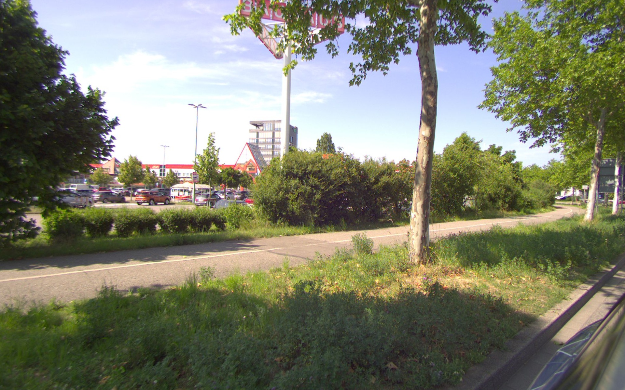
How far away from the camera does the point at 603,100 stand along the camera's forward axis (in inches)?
501

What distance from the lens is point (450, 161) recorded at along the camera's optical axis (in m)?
20.8

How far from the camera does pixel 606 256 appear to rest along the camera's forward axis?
22.6 feet

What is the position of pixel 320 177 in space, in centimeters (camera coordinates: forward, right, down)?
(1305, 48, -54)

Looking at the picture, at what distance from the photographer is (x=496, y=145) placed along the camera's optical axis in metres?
47.2

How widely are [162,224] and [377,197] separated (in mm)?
10053

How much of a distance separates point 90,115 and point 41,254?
4.32 meters

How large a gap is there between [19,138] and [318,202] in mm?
8998

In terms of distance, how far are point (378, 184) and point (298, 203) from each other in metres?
5.22

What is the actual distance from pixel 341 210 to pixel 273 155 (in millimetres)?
3796

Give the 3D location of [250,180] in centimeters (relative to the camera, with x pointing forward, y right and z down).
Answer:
(1273, -226, -42)

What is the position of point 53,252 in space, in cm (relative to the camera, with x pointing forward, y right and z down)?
(712, -561, 129)

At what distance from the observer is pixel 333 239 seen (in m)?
9.97

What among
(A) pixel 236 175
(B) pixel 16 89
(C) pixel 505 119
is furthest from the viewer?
(A) pixel 236 175

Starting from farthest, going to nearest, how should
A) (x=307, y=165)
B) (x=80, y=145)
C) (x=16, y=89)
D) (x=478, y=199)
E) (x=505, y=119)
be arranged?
(x=478, y=199), (x=505, y=119), (x=307, y=165), (x=80, y=145), (x=16, y=89)

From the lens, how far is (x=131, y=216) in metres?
13.0

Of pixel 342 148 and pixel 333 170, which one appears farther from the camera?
pixel 342 148

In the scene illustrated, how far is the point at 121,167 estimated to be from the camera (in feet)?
141

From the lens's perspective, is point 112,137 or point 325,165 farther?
point 325,165

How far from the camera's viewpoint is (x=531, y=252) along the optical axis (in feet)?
23.1

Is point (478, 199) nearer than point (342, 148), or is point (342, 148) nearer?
point (342, 148)

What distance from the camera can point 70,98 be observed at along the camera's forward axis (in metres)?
7.89

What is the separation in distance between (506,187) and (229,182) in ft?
93.2
